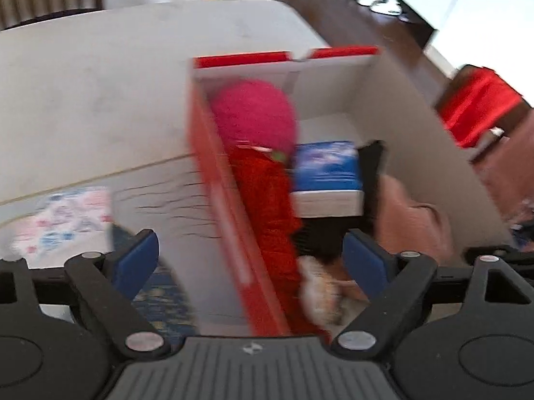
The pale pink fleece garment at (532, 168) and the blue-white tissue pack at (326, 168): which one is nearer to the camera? The blue-white tissue pack
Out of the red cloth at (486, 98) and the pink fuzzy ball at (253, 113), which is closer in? The pink fuzzy ball
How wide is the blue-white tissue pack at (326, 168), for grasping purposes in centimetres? About 5.4 centimeters
